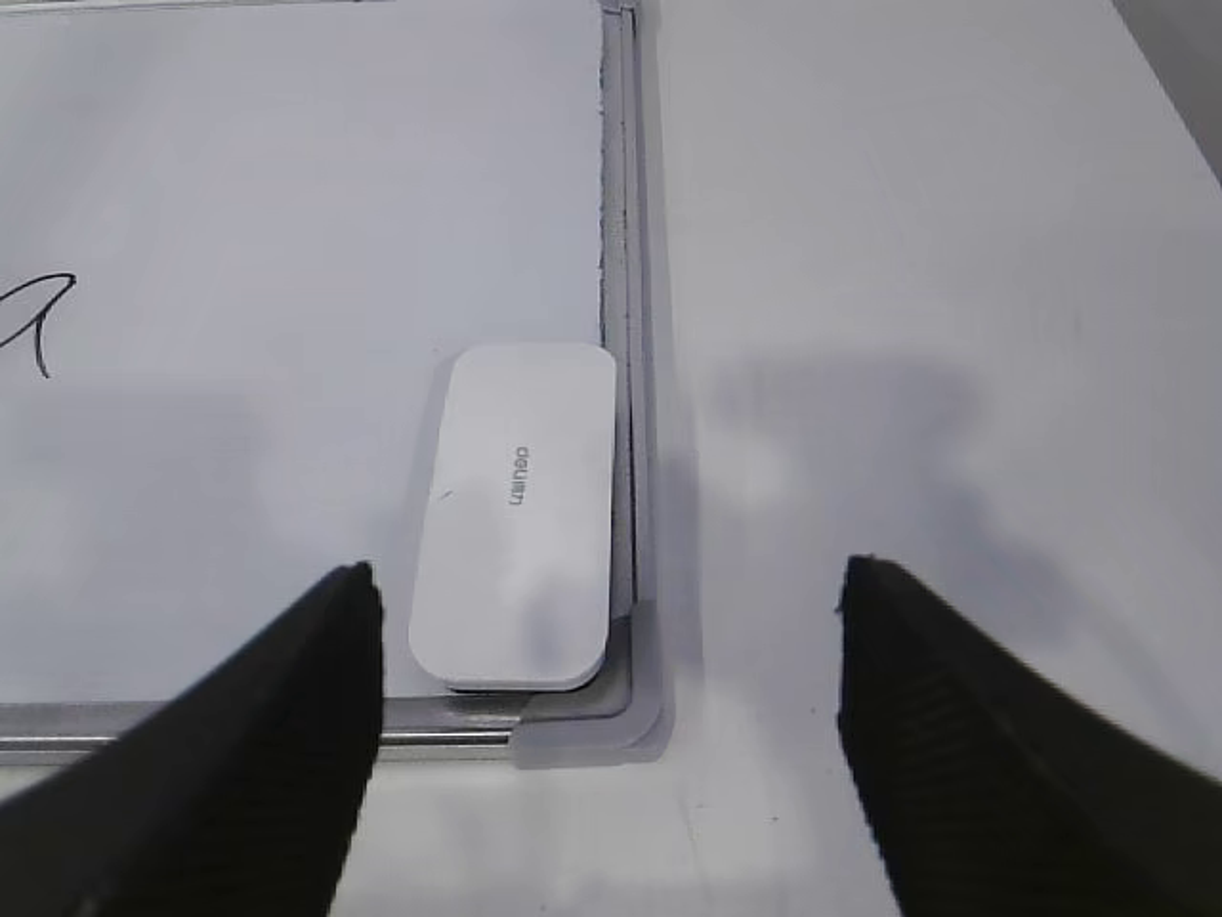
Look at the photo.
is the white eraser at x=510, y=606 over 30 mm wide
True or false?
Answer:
true
